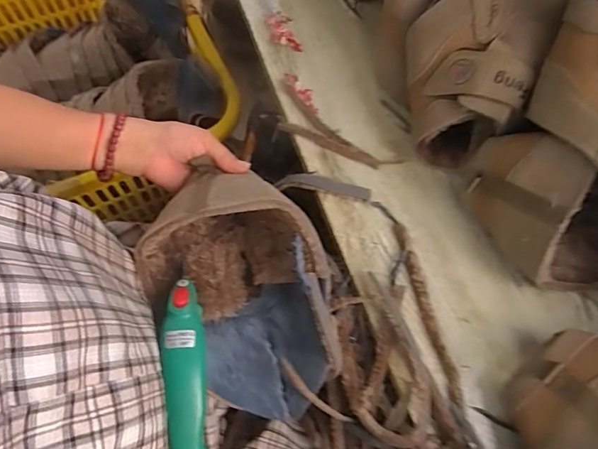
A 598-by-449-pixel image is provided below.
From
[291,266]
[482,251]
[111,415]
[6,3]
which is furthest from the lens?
[6,3]

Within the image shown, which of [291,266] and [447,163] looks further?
[447,163]

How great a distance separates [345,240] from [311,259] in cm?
8.3

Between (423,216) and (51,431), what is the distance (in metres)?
0.407

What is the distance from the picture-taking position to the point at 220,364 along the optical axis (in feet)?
1.422

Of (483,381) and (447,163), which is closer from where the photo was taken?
(483,381)

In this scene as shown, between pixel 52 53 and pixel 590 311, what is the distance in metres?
1.017

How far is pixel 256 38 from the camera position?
23.13 inches

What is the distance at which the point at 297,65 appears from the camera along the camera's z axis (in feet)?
1.897

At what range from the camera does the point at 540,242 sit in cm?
42.6

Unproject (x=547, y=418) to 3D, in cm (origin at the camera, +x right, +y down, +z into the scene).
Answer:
(21.4, 16.8, 40.0)

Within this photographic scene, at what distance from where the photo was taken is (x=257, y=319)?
1.481 feet

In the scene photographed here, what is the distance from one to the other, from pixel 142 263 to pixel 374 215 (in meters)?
0.255

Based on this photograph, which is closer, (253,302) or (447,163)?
(253,302)

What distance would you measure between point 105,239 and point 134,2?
0.628m

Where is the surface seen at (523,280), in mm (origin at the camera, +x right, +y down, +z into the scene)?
(237, 60, 489)

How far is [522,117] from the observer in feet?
1.488

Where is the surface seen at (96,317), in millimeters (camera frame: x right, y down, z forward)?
(-131, 60, 277)

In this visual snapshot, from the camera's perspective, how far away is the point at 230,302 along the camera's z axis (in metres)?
0.450

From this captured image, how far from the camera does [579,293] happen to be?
49.0 cm

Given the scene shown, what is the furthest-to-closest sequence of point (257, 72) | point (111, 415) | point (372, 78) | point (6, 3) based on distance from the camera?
point (257, 72) → point (6, 3) → point (372, 78) → point (111, 415)

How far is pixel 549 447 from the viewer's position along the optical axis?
0.393m

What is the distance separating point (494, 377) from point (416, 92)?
11.88 inches
